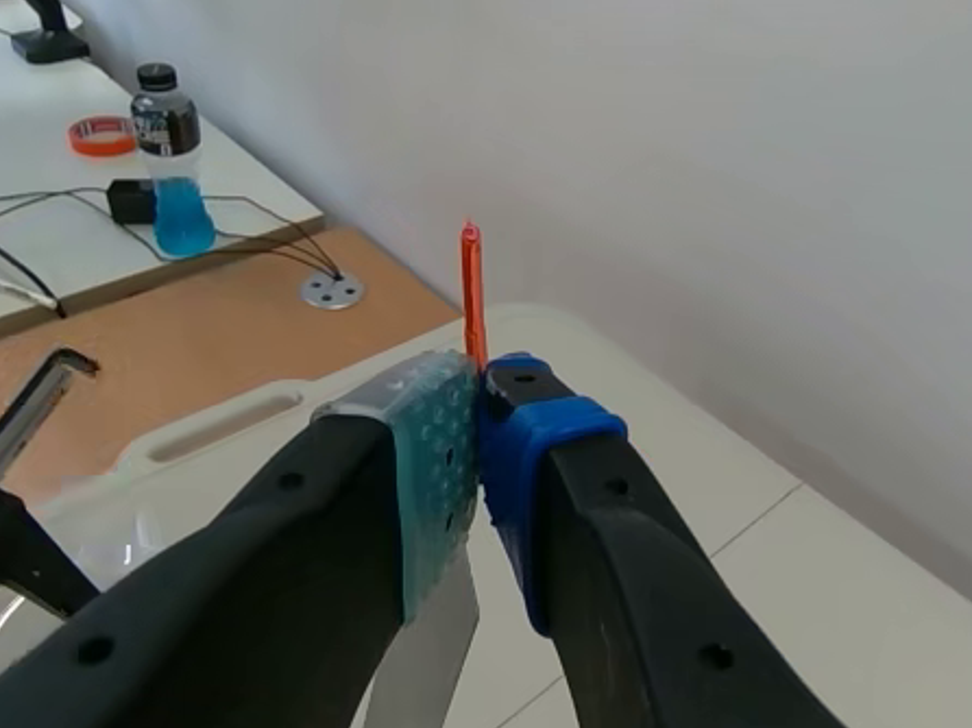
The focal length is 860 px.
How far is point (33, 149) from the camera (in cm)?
118.9
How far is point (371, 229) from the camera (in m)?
1.12
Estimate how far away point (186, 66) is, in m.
1.32
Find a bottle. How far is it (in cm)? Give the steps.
Position in the image: (164, 114)
Endpoints: (154, 64), (192, 253)
Apparent size = √((192 − 154)² + (253 − 64)²) = 193 px
Physical size ≈ 22.4 cm
Depth = focal length × physical size ÷ apparent size = 860 × 22.4 ÷ 193 = 99.8 cm
